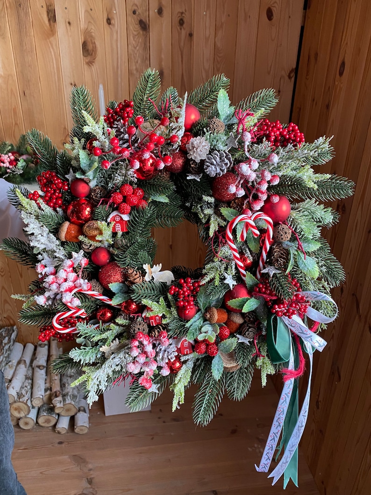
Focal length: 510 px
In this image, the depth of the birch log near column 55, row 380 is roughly 143 centimetres.
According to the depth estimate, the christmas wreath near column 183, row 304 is 78 centimetres from the camera.
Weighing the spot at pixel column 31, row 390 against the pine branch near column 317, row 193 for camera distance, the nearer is the pine branch near column 317, row 193.
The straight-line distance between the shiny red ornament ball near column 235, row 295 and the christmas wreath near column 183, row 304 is 8 centimetres.
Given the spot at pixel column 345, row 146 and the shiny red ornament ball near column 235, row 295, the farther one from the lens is the spot at pixel column 345, row 146.
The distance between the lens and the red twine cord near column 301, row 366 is 79 centimetres.
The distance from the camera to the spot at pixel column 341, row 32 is 112 centimetres.
